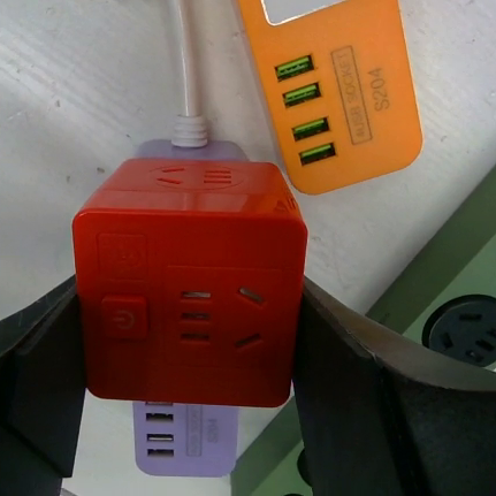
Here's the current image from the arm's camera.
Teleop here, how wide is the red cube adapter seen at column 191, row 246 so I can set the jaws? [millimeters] 57 millimeters wide.
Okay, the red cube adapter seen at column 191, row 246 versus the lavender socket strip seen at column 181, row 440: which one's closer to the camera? The red cube adapter is nearer the lens.
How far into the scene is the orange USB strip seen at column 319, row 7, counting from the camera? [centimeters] The orange USB strip seen at column 319, row 7 sits about 14.4 centimeters away.
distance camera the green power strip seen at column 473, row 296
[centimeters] Around 18.1 centimeters.
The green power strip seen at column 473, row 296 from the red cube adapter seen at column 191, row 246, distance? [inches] Estimated: 5.3 inches.
